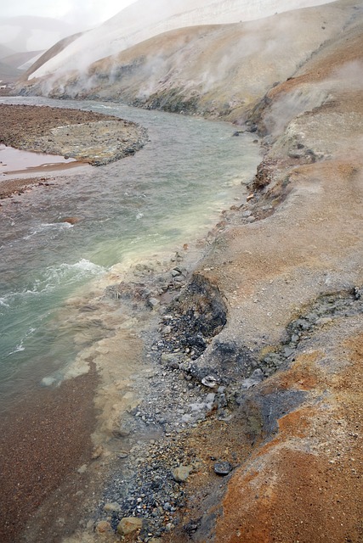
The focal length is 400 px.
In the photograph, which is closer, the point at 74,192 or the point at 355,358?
the point at 355,358

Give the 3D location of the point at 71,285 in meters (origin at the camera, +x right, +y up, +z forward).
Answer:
(-4.45, -0.57, 16.12)

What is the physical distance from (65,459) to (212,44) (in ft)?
210

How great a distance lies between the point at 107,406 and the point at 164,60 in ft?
221

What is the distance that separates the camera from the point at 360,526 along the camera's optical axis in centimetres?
589

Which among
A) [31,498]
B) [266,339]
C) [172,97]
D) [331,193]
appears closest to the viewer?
[31,498]

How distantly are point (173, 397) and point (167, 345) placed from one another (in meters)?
2.18

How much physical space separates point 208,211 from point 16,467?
16133mm

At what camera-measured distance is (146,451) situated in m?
9.03

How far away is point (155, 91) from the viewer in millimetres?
59281

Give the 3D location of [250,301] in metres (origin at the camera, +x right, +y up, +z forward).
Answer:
(2.07, -0.91, 11.93)

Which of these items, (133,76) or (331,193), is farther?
(133,76)

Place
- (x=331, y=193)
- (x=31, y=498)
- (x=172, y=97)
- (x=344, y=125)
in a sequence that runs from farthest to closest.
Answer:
(x=172, y=97) > (x=344, y=125) > (x=331, y=193) > (x=31, y=498)

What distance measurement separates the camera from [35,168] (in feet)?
105

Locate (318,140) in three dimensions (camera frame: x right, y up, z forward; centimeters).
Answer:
(851, 816, 2469)

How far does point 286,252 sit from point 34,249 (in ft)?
39.0

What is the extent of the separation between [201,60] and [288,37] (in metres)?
12.0

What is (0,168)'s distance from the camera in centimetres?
3225

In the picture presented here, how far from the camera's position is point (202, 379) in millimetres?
10547

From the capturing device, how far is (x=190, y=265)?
54.5 ft

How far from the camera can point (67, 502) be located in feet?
27.0

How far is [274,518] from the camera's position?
6172 millimetres

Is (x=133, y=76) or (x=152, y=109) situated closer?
(x=152, y=109)
